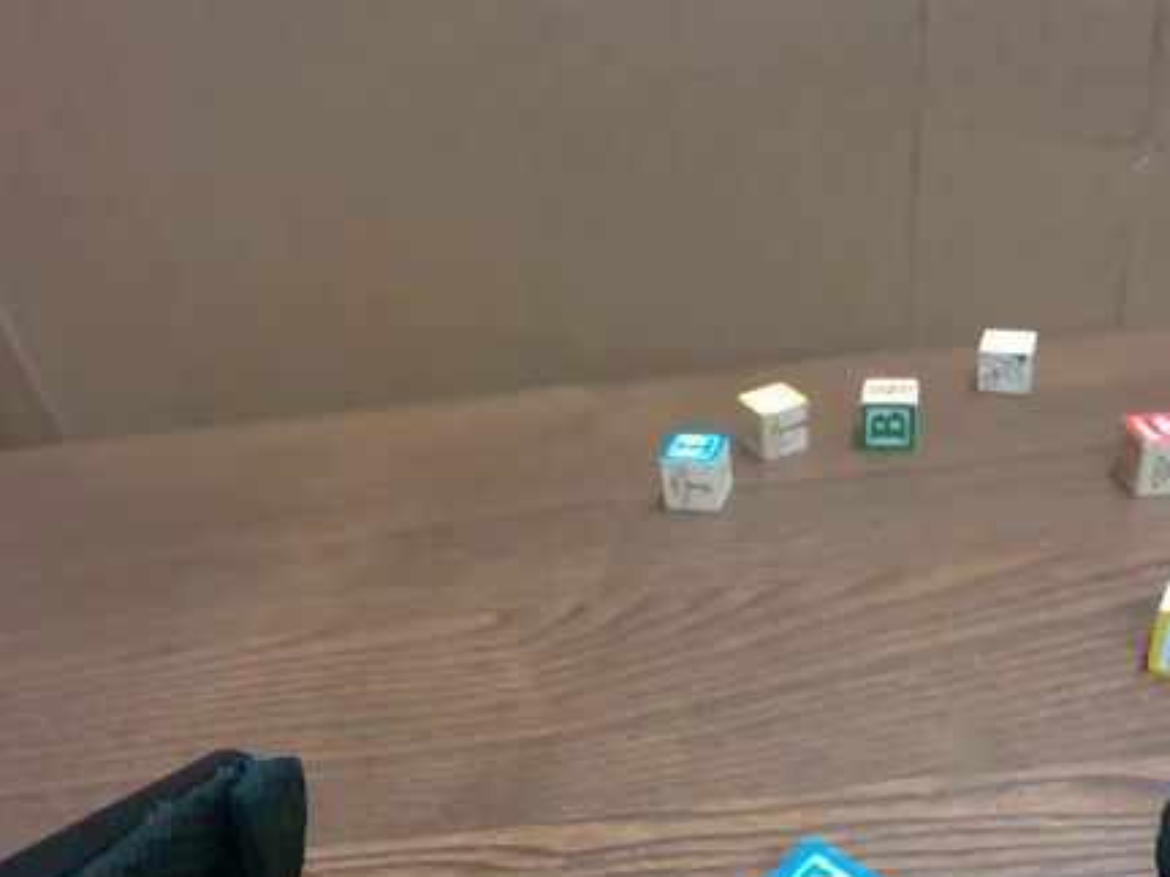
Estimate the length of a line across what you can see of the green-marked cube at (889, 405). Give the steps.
Physical size ≈ 4.0 cm
Edges: (889, 378), (889, 449)
Apparent size = 449 - 378 = 71 px
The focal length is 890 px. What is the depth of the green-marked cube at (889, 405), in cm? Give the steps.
Distance = focal length * physical size / apparent size = 890 * 4.0 / 71 = 50.1 cm
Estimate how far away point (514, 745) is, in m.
0.333
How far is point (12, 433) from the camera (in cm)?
70.4
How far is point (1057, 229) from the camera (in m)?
0.590
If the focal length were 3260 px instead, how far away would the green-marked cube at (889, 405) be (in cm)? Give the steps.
Distance = focal length * physical size / apparent size = 3260 * 4.0 / 71 = 183.7 cm
